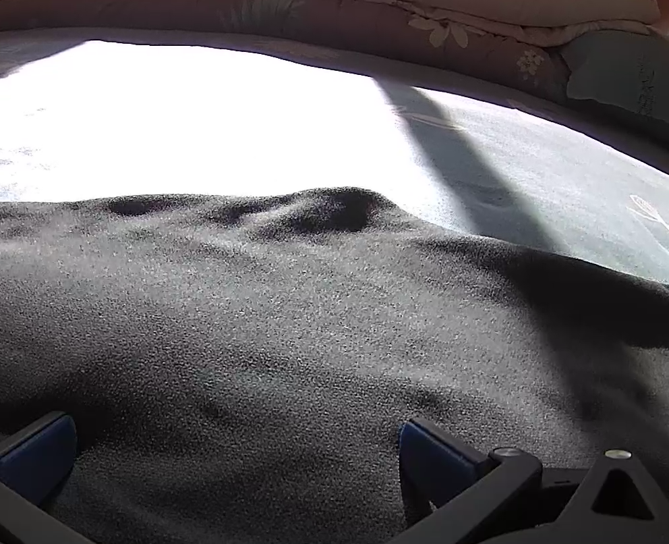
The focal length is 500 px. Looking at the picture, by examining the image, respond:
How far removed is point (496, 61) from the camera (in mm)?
864

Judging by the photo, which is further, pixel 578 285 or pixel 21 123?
pixel 21 123

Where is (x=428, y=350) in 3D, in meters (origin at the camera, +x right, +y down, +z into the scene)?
(0.036, 0.029, 0.188)

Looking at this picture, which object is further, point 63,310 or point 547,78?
point 547,78

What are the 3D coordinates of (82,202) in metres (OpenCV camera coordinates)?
(-0.125, -0.037, 0.229)

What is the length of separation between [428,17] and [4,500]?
40.19 inches

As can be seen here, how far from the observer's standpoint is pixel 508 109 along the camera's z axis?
66.1 centimetres

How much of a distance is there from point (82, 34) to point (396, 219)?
2.884 feet

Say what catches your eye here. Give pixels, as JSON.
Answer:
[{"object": "pillow", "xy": [662, 90]}]

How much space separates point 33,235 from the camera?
0.21m

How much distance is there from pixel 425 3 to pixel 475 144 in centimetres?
58.5

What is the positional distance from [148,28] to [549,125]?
31.36 inches

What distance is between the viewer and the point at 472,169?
1.310 ft

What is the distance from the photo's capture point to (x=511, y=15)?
0.87 metres

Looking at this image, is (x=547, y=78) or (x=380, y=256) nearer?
(x=380, y=256)

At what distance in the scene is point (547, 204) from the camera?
14.27 inches

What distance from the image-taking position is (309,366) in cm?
17.0

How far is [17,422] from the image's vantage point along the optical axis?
123mm
